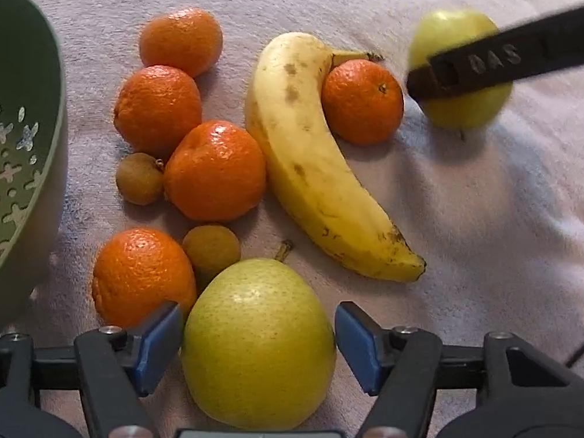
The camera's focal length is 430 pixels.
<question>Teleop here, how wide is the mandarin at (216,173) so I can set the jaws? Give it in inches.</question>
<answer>~1.7 inches</answer>
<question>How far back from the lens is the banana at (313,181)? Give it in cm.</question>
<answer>~18.5 centimetres</answer>
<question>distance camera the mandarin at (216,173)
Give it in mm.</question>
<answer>~179 millimetres</answer>
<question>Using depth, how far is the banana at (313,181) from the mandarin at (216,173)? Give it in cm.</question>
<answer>~4.2 centimetres</answer>
